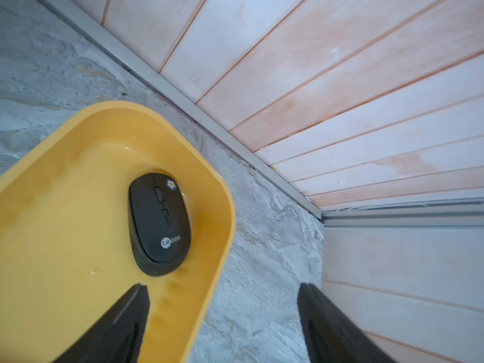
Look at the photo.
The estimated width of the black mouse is 57 millimeters.
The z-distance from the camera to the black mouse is 197 millimeters.
